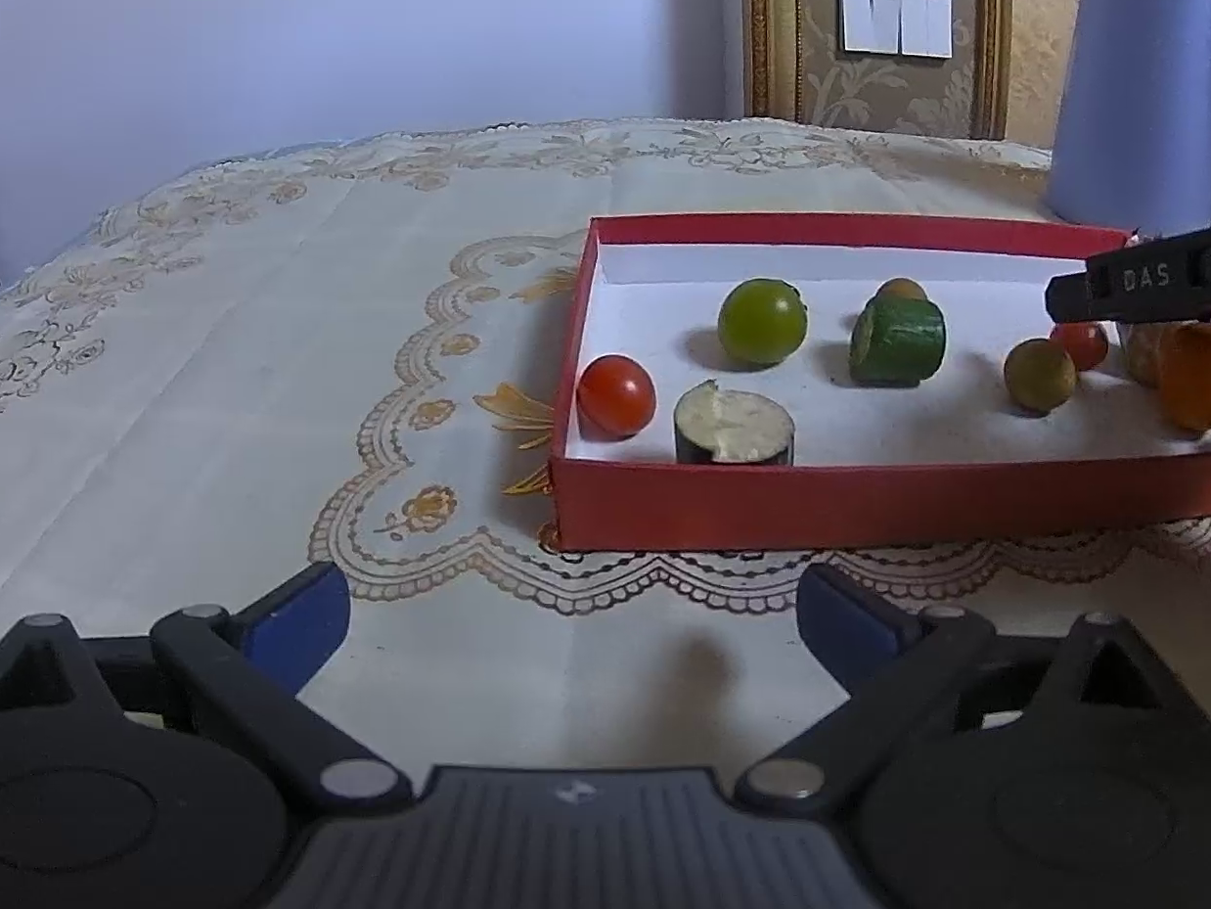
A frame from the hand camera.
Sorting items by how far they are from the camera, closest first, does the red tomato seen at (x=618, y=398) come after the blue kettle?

No.

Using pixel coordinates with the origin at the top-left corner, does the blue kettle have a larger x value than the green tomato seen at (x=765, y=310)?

Yes.

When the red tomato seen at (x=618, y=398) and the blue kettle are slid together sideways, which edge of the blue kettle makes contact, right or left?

Left.

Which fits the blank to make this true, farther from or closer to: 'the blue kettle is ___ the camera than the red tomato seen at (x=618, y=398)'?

Farther from.

